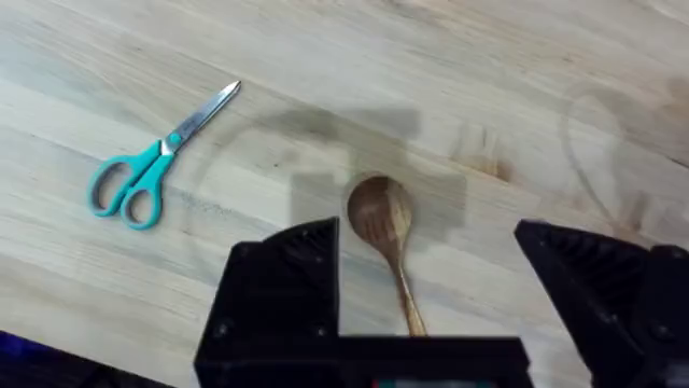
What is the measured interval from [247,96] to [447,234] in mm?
269

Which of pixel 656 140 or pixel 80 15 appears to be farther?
pixel 656 140

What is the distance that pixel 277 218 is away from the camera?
0.44 meters

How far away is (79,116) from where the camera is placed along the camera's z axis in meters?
0.42

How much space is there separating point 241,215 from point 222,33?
193 millimetres

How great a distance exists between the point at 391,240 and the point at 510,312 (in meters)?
0.17

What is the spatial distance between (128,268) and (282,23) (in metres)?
0.32

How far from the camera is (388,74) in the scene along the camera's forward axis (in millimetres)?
423

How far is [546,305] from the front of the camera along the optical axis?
1.503 feet

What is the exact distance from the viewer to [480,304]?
45.6 centimetres

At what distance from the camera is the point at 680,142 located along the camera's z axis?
1.446 ft

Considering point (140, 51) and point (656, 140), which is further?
point (656, 140)

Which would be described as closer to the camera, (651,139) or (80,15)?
(80,15)

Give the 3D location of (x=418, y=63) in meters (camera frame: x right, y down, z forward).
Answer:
(0.083, -0.145, 0.423)

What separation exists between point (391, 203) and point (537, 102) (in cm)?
19.5

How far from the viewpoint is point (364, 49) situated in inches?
16.51

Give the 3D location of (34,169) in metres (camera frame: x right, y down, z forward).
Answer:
(-0.331, -0.030, 0.423)

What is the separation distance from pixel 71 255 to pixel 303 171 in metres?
0.27

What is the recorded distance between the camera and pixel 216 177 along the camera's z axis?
0.43 meters

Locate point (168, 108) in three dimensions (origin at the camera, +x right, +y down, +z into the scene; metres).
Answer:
(-0.185, -0.096, 0.420)

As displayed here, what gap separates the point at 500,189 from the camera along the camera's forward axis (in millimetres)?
441
